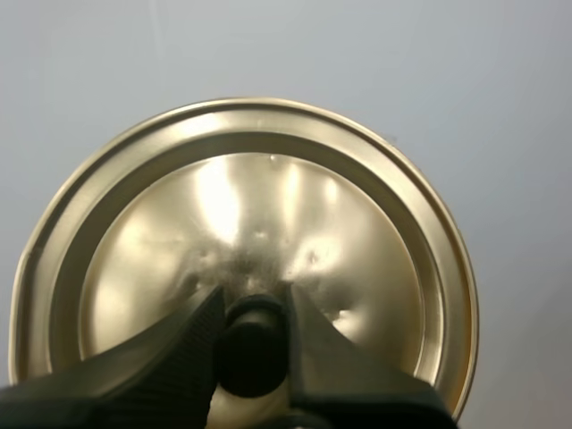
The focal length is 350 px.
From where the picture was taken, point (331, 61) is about 28.6 cm away.
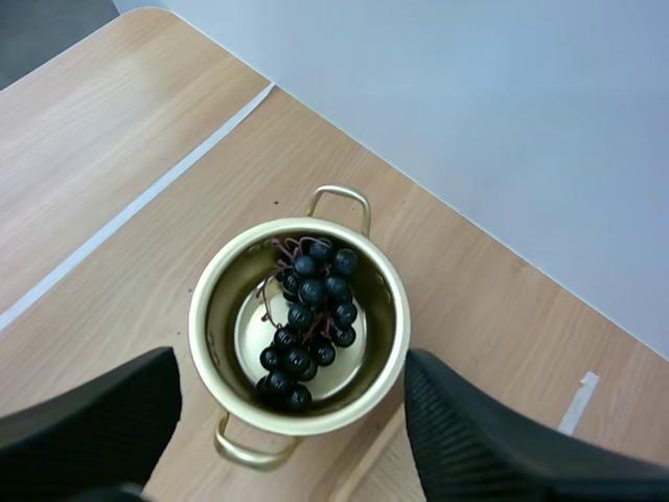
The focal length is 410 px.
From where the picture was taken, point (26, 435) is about 6.3 cm away.
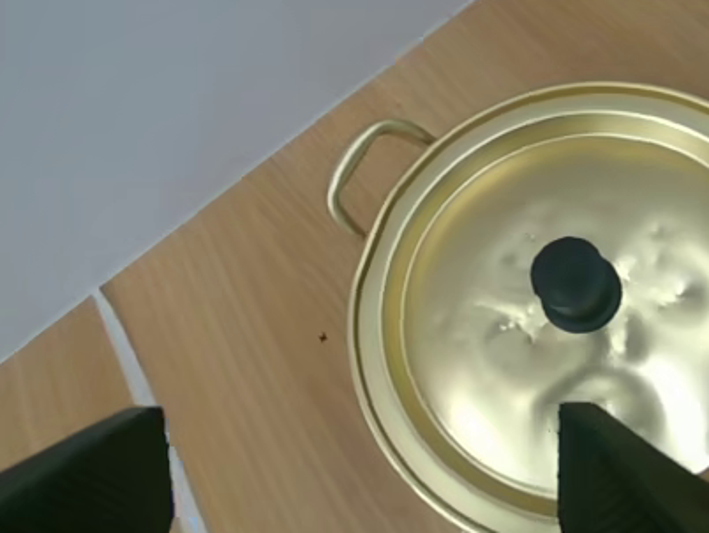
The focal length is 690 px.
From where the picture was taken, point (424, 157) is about 27.0 cm away.
